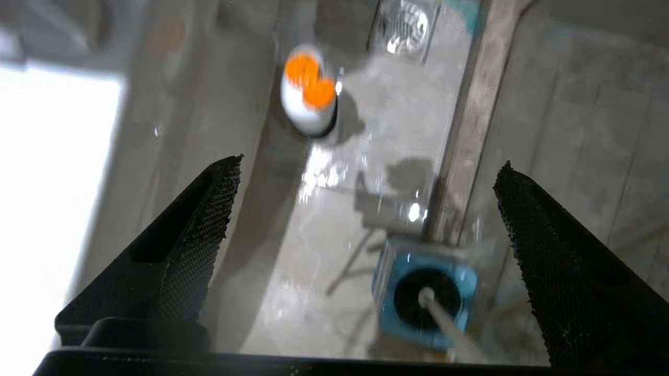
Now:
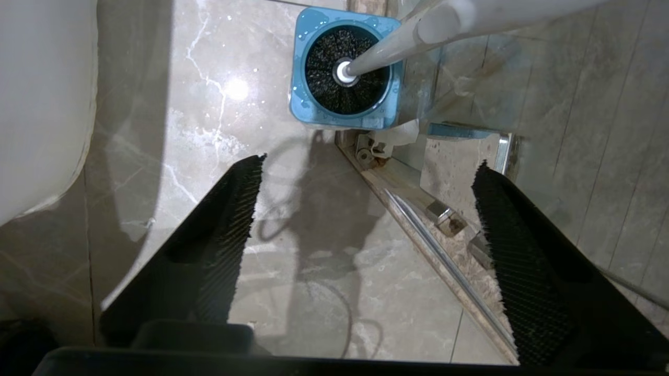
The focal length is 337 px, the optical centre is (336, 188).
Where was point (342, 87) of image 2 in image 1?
[421, 308]
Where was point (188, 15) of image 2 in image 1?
[307, 201]
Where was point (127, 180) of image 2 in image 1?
[231, 315]
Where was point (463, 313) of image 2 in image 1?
out of view
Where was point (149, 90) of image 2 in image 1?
[265, 249]
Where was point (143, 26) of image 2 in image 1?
[274, 205]
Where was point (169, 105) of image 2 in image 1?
[277, 263]
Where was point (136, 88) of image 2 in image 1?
[256, 247]
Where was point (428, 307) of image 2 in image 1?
out of view
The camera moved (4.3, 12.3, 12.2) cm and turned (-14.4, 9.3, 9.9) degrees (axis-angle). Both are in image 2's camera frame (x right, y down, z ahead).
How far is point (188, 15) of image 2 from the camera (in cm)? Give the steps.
Same point in image 1: (307, 201)
Lens distortion: small
Corrected for the turn = (307, 201) rotated by (14.4, -9.3, -9.9) degrees = (245, 125)
Disparity in y = 125 - 15 = 110 px
Pixels from centre = 125 - 188 = -63 px
Depth = (focal length · move down - pixels from centre · move ahead) / disparity = (337 · 12.3 - (-63) · 12.2) / 110 = (4145.1 - (-768.6)) / 110 = 4913.7 / 110 = 44.7 cm
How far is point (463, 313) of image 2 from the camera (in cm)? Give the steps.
Same point in image 1: out of view, so can't triangulate
Depth ≈ 61.3 cm
